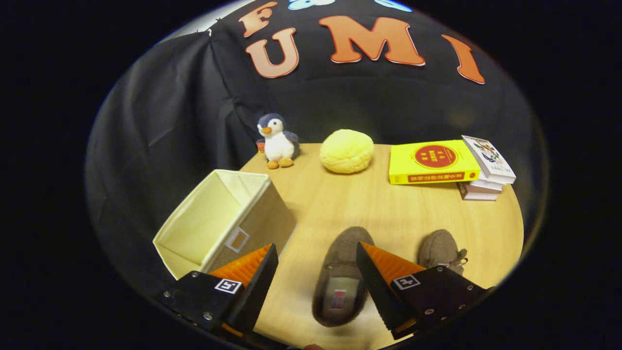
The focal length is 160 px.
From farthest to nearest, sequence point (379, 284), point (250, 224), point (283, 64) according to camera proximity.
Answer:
point (283, 64) → point (250, 224) → point (379, 284)

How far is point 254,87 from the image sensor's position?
2.293 feet

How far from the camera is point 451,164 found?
0.996 ft

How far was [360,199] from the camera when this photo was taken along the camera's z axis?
401mm

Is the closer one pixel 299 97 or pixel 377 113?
pixel 377 113

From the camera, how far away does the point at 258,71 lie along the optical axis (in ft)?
1.988

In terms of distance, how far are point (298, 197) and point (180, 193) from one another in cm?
72.6

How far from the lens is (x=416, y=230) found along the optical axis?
287 mm

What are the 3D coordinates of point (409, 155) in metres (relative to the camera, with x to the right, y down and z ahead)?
(0.284, -0.088, 0.416)

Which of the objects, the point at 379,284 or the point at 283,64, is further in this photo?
the point at 283,64

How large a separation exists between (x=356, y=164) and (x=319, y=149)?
23.9 cm

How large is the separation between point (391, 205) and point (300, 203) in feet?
0.788

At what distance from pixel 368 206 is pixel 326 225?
0.383 feet

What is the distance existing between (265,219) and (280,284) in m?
0.165

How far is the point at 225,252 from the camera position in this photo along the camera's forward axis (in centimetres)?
17.8

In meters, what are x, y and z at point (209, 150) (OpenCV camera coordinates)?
(-0.664, -0.217, 0.820)

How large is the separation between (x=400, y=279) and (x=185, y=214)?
399mm

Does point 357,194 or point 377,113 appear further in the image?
point 377,113

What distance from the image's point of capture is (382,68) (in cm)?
40.2

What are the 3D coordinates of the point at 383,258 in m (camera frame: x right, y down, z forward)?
(0.053, 0.068, 0.102)

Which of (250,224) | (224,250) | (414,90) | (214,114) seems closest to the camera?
(224,250)

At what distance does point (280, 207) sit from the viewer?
30.3cm

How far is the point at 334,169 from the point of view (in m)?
0.474
